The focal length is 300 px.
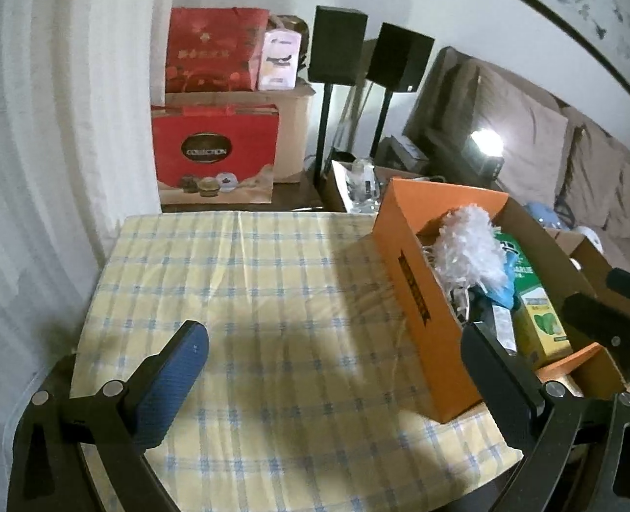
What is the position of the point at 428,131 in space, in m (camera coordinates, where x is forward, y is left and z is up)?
(1.031, -0.433, 0.476)

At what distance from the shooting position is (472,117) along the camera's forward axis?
881 millimetres

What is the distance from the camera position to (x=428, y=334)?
27.9cm

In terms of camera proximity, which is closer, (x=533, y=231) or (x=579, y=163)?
(x=533, y=231)

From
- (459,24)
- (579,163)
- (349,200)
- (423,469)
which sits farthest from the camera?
(579,163)

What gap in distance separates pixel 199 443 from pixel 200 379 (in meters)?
0.062

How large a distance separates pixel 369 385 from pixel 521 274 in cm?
27.1

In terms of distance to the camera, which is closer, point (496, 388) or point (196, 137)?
point (496, 388)

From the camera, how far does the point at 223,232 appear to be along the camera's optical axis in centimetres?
39.6

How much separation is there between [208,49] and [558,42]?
153.7cm

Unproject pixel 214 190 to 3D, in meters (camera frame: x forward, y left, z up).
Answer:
(0.694, 0.245, 0.156)

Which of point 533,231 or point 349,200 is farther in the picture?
point 349,200

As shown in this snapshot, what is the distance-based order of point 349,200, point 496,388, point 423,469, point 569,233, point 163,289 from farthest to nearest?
1. point 349,200
2. point 569,233
3. point 163,289
4. point 423,469
5. point 496,388

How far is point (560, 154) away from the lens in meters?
0.923

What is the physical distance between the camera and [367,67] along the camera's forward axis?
3.129 feet

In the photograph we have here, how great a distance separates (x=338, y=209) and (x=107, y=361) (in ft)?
2.041

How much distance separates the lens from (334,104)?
105.9cm

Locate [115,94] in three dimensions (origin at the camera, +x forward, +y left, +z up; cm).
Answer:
(32.5, 29.7, 22.8)

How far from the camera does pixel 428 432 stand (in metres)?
0.236

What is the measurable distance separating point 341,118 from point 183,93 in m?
0.690

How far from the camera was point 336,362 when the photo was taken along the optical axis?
0.287 metres

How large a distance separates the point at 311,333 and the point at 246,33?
2.049 feet

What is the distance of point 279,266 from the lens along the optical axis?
1.214 feet
